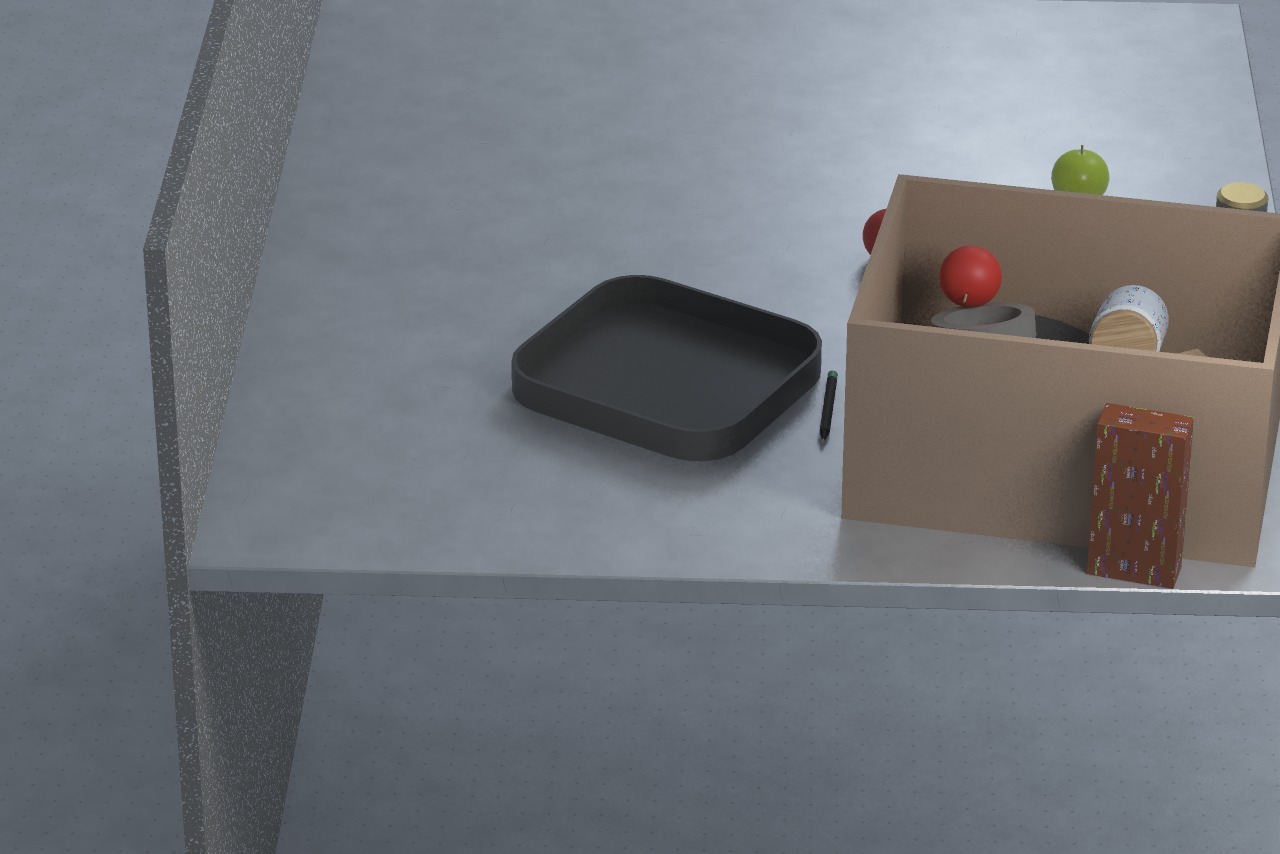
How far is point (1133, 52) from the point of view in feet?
16.224

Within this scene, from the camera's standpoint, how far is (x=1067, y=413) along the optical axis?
3.985m

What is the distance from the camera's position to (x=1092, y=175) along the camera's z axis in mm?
4596

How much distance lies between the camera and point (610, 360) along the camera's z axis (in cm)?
434.6

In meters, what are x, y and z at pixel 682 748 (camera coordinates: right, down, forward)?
(0.050, 0.376, 4.951)

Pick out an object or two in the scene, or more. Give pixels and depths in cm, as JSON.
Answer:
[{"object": "tray", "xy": [667, 367], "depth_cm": 433.5}, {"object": "jar", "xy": [1131, 320], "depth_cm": 401.7}]

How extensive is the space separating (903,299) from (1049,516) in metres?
0.350

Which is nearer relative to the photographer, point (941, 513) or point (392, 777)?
point (941, 513)

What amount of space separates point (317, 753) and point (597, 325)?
797 millimetres

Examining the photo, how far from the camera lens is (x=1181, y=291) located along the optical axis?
4222 millimetres

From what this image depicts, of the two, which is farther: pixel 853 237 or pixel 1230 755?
pixel 1230 755

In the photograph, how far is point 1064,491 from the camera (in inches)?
158.68

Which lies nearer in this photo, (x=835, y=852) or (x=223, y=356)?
(x=223, y=356)

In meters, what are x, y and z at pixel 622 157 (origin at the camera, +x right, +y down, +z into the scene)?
(-0.020, -0.301, 4.725)

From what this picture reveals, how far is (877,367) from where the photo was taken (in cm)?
400.3

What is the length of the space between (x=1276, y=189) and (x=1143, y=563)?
2208 millimetres

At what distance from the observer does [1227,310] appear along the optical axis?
422.3cm

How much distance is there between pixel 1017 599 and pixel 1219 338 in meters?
0.409
